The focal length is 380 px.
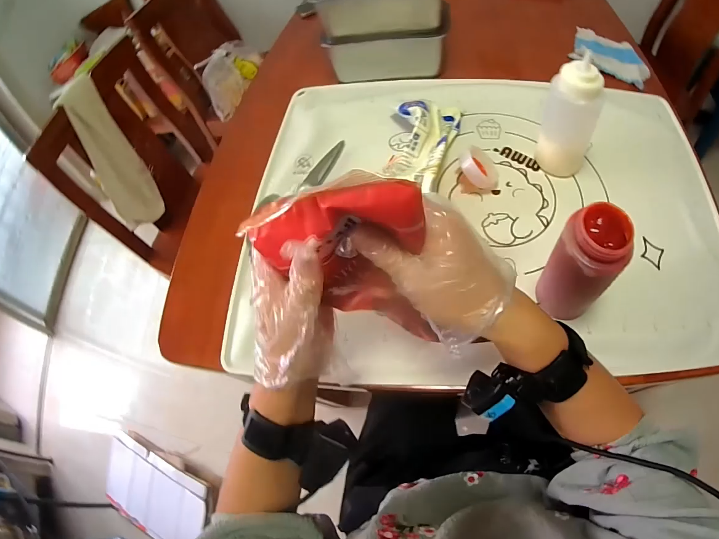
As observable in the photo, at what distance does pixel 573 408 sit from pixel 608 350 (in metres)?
0.131

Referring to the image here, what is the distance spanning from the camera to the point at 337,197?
20.9cm

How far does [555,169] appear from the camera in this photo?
1.468ft

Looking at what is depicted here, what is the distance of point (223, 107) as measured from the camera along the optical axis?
3.724 feet

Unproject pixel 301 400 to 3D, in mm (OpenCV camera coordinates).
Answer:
(-49, 103, 287)

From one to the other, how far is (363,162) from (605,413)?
0.446 metres

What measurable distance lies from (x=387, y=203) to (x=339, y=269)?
0.075 m

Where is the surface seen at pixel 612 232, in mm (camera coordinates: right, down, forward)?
(208, -31, 262)

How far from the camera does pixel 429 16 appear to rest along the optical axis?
494mm

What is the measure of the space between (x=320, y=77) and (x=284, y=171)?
0.757 ft

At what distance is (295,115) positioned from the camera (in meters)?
0.608

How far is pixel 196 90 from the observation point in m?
1.189

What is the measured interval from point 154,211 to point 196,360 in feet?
2.150

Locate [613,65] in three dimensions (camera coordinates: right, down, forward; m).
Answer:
(0.462, -0.399, 0.524)

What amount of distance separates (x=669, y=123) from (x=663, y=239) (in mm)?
260

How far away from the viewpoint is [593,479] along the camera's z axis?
0.230 meters

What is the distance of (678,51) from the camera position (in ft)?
2.980

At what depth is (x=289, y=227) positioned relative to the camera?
231 millimetres
